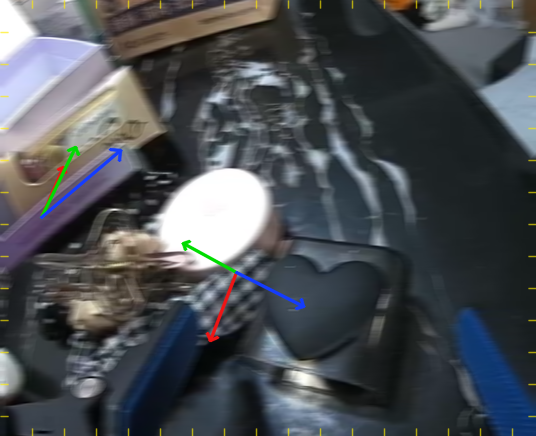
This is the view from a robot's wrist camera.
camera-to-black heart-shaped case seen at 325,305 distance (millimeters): 106
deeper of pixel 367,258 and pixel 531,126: pixel 531,126
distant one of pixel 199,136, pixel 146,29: pixel 146,29
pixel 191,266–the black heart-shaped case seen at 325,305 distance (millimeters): 58
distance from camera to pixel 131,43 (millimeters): 324
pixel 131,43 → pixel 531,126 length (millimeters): 541
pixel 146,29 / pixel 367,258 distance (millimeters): 303
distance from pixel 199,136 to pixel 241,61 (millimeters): 81
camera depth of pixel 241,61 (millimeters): 273
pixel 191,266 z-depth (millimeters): 143
